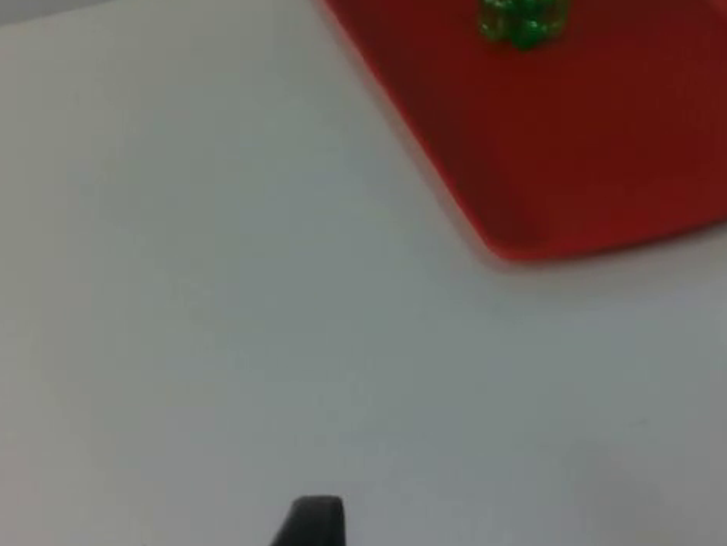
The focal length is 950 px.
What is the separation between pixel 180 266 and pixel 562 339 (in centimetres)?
21.8

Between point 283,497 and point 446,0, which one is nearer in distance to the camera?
point 283,497

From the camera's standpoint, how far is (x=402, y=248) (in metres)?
0.543

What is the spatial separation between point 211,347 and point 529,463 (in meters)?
0.178

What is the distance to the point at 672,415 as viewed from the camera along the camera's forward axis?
18.02 inches

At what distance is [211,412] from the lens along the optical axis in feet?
1.566

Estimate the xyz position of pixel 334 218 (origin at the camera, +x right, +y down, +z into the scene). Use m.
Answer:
(-0.017, -0.032, 0.561)

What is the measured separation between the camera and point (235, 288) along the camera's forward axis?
53.1 cm

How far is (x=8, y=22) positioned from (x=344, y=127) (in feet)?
0.939

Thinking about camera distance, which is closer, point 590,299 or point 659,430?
point 659,430

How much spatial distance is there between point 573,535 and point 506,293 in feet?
0.469

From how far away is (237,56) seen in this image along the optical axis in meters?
0.675

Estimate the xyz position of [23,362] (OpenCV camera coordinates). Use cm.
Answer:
(-18.0, 4.8, 50.7)

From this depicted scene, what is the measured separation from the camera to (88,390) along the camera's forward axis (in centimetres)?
49.1

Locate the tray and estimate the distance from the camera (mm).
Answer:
[644,98], 609 mm

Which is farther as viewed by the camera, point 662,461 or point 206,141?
point 206,141

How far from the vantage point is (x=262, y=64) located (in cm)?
66.6

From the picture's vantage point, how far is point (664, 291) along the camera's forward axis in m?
0.509
